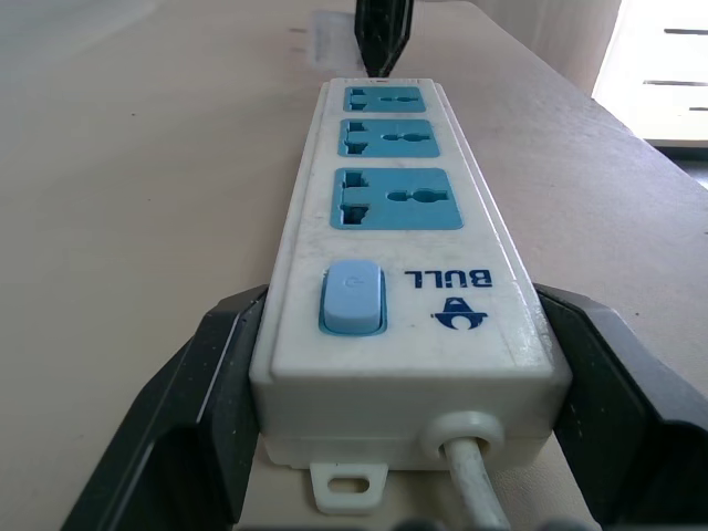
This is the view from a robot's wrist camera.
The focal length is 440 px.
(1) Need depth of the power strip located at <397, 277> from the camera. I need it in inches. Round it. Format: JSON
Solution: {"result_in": 4}
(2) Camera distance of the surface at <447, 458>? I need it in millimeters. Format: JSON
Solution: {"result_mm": 80}
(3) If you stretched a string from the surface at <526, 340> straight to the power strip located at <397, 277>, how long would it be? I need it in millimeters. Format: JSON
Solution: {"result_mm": 29}
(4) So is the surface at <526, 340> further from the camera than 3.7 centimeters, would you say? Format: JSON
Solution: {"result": true}
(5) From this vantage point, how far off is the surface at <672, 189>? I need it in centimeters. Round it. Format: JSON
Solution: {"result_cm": 21}
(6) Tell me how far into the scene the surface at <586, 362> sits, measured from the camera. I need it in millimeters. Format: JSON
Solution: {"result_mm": 72}
